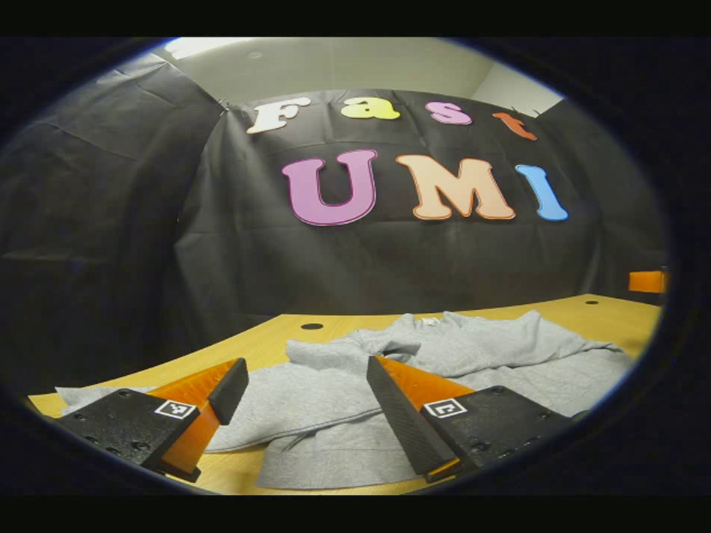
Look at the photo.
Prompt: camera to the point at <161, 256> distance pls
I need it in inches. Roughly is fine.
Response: 24 in

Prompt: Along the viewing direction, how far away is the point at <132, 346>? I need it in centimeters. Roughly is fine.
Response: 44 cm

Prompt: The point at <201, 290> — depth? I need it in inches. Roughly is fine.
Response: 29 in

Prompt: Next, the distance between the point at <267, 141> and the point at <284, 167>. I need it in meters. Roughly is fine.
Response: 0.17 m

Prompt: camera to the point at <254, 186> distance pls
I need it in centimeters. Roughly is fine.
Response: 76 cm

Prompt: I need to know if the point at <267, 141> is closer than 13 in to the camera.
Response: no

